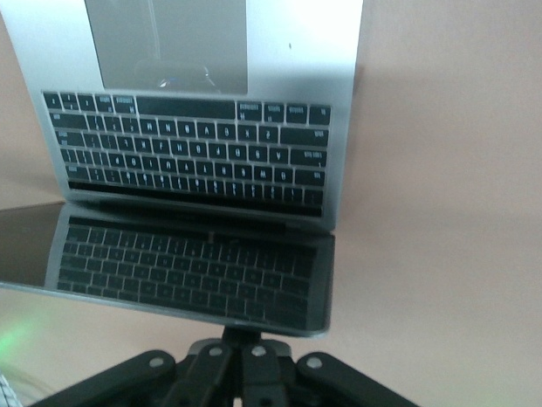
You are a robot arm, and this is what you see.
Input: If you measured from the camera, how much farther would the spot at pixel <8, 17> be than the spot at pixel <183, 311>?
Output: 3.3 inches.
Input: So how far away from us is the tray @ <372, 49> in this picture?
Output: No tray in this image.
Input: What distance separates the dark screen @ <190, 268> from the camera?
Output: 10.1 inches.
